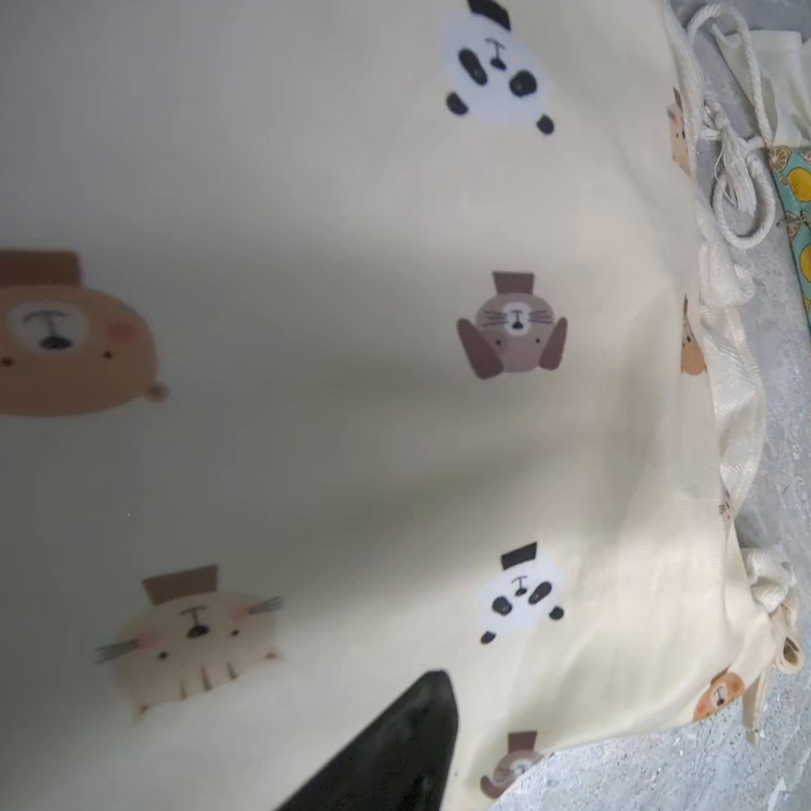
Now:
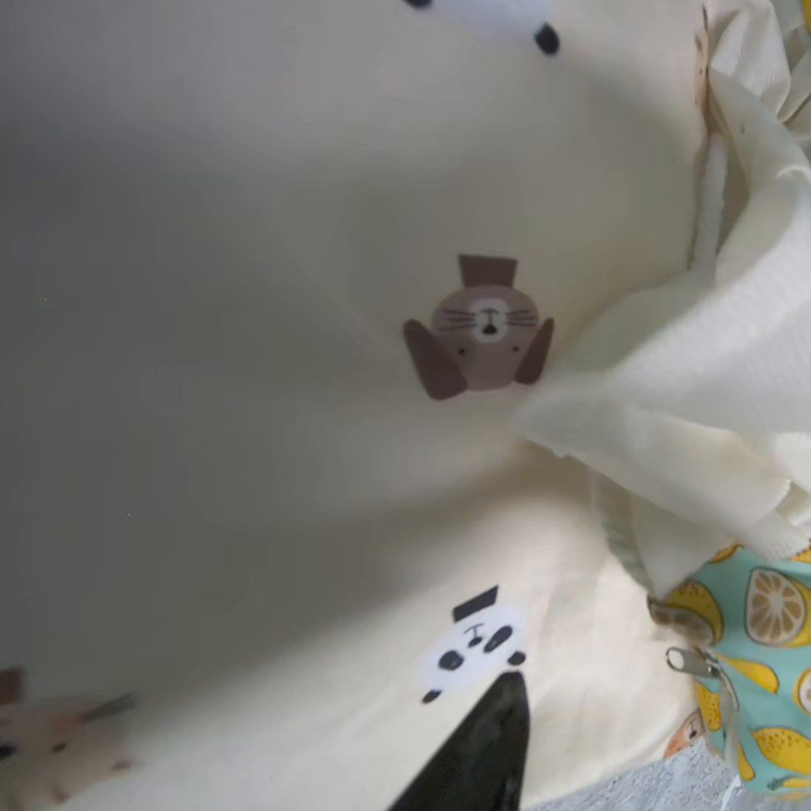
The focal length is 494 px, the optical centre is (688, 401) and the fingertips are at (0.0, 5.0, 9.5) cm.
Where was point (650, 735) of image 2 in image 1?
[677, 690]
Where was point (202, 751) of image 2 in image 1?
[323, 654]
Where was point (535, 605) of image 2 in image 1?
[569, 563]
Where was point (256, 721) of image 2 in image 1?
[359, 635]
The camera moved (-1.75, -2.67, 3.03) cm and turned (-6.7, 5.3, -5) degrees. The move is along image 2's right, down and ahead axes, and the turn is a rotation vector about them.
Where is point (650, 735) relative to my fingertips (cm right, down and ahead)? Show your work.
In image 1: (677, 690)
Lens distortion: small
With the camera's turn undone = (677, 690) rotated by (6.7, -5.3, 5) degrees = (611, 615)
Shift in y = 615 - 735 = -120 px
Pixels from centre = 615 - 401 = 214 px
Depth = (focal length * move down - pixels from centre * move ahead) / shift = (494 * (-2.67) - 214 * 3.03) / (-120) = (-1318.98 - 648.42) / (-120) = -1967.4 / (-120) = 16.4 cm
Right of the camera: about -1.2 cm
Down from the camera: about 10.4 cm
From the fingertips = (right, down, depth) - fingertips = (-1.2, 10.4, 16.4) - (0.0, 5.0, 9.5) = (-1.2, 5.4, 6.9) cm
Between the fingers? no
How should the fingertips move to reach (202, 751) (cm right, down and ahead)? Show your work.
In image 1: (323, 654)
Lens distortion: small
With the camera's turn undone = (323, 654) rotated by (6.7, -5.3, 5) degrees = (249, 566)
Shift in y = 566 - 751 = -185 px
Pixels from centre = 566 - 401 = 165 px
Depth = (focal length * move down - pixels from centre * move ahead) / shift = (494 * (-2.67) - 165 * 3.03) / (-185) = (-1318.98 - 499.95) / (-185) = -1818.93 / (-185) = 9.8 cm
Right of the camera: about -9.7 cm
Down from the camera: about 6.6 cm
From the fingertips = (right, down, depth) - fingertips = (-9.7, 6.6, 9.8) - (0.0, 5.0, 9.5) = (-9.7, 1.6, 0.3) cm
Between the fingers? no
